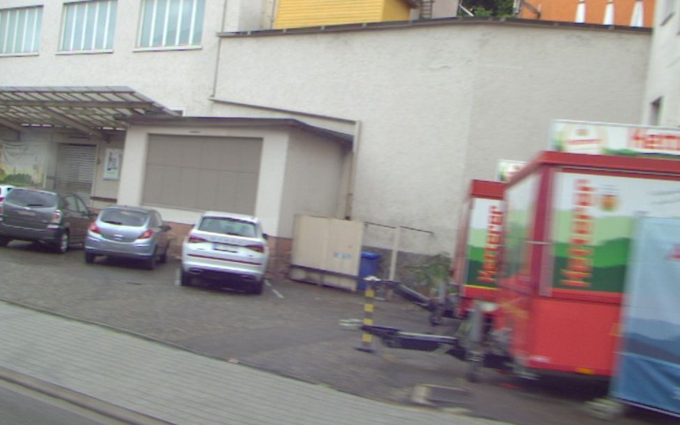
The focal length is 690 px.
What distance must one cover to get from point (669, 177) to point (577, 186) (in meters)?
0.89

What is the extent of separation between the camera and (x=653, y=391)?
265 inches

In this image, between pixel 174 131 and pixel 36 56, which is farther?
pixel 36 56

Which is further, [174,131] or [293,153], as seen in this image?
[174,131]

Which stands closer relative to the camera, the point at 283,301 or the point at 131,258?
the point at 283,301

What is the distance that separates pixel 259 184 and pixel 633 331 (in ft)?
45.4

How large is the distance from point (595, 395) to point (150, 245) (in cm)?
1158

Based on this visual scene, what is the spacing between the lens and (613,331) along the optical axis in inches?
279

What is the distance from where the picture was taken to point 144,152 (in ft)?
72.8

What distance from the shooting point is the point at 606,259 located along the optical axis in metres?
7.15

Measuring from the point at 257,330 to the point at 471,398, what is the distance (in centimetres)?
397

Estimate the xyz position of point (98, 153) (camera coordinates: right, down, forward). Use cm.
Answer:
(-998, -233, 2826)

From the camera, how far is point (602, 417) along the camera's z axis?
22.0ft

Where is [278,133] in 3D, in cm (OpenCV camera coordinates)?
(-172, -212, 1940)

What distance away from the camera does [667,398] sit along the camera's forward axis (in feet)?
21.7

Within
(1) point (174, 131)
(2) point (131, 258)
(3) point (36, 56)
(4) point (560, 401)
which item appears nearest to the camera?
(4) point (560, 401)

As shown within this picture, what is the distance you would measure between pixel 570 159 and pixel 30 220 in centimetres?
1437

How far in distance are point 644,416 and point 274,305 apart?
26.7 ft

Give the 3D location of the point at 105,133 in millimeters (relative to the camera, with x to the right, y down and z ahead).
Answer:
(-9397, -3023, 27512)

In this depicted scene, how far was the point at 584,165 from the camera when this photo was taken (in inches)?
284

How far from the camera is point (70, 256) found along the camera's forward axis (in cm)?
1849

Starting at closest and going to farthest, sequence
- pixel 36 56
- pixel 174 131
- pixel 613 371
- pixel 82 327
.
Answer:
pixel 613 371 → pixel 82 327 → pixel 174 131 → pixel 36 56

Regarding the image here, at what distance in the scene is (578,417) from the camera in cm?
690
